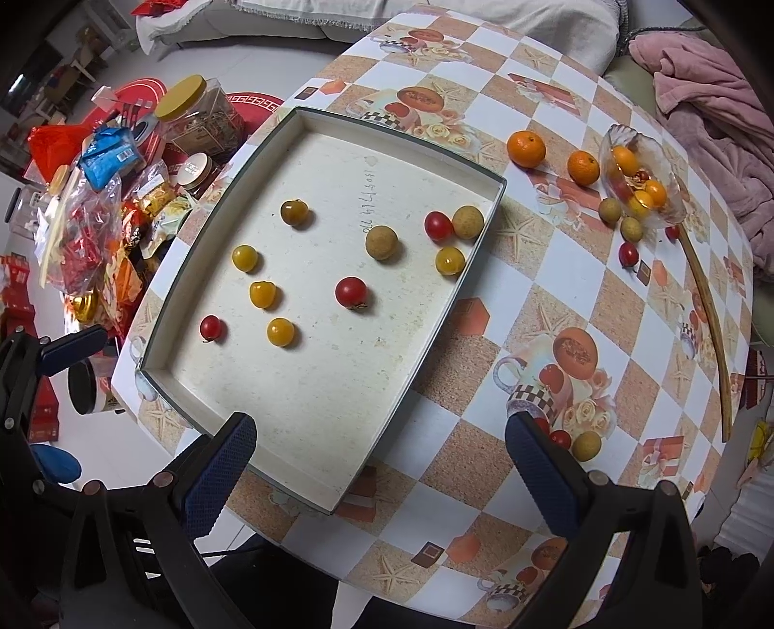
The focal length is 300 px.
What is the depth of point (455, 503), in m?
0.212
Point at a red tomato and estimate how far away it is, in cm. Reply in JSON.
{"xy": [439, 228], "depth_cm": 21.4}
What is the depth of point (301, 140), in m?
0.251
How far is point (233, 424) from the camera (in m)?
0.093
